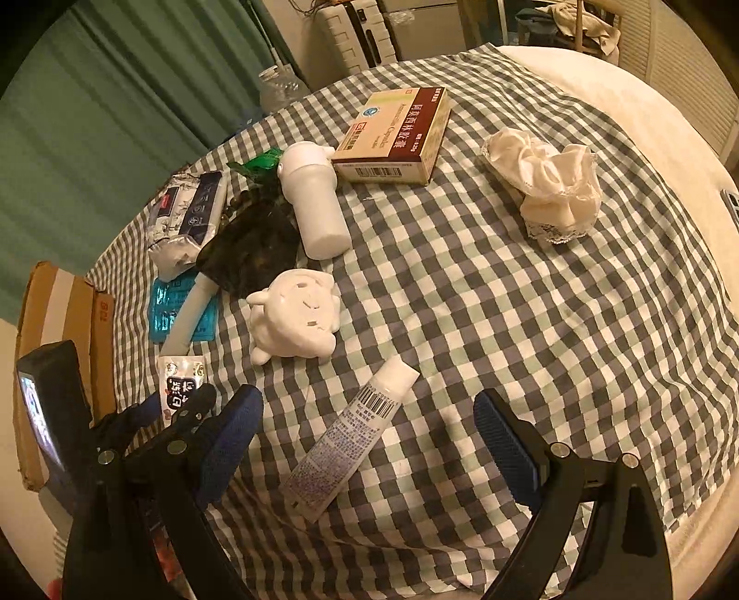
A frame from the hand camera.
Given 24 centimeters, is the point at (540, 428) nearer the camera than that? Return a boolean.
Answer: true
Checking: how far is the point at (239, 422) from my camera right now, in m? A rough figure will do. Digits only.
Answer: 0.09
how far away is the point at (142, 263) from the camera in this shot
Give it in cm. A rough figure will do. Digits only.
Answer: 28
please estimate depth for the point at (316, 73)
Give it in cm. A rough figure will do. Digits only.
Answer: 127
